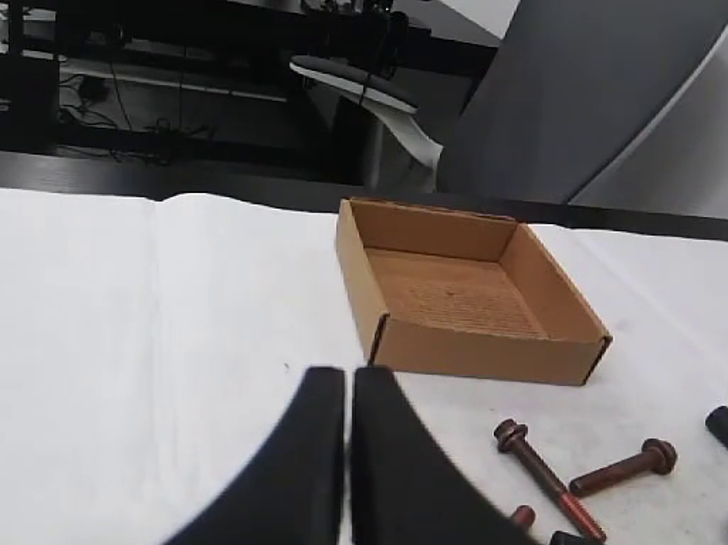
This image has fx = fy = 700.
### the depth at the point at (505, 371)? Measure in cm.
Approx. 44.1 centimetres

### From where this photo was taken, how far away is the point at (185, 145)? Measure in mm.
Approx. 2092 millimetres

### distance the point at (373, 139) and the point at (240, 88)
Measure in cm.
Approx. 92.0 centimetres

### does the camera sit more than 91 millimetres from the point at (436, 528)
No

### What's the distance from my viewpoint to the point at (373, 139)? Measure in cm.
Approx. 211.7 centimetres

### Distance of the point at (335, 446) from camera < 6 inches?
Yes

